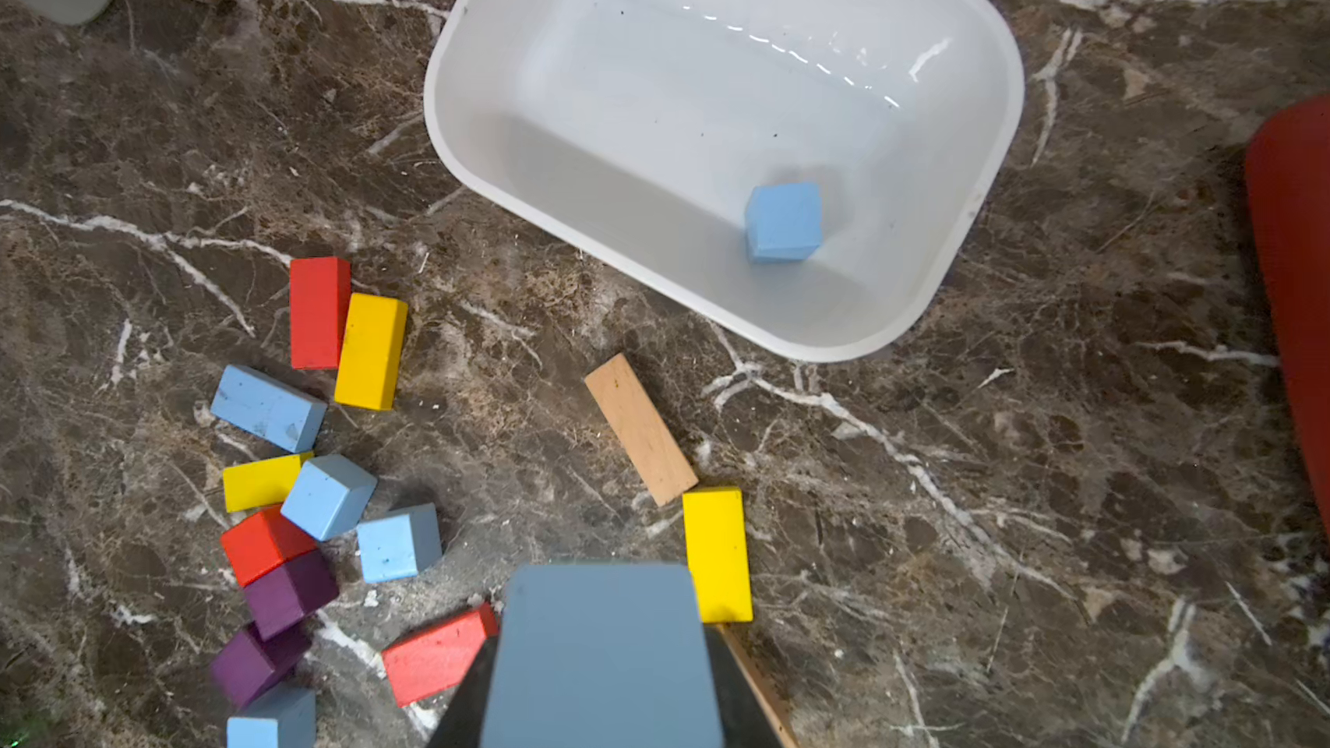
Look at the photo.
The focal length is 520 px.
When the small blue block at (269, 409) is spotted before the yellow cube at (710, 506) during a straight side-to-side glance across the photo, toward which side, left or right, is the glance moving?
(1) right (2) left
1
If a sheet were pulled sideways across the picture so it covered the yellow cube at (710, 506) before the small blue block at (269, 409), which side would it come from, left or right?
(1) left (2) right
2
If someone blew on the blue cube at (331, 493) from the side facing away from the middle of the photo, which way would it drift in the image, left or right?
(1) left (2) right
2
